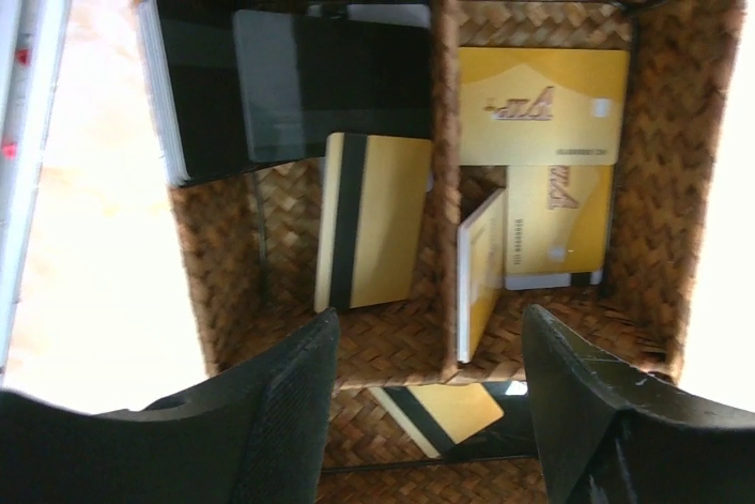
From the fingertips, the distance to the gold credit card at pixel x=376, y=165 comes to 9 cm.
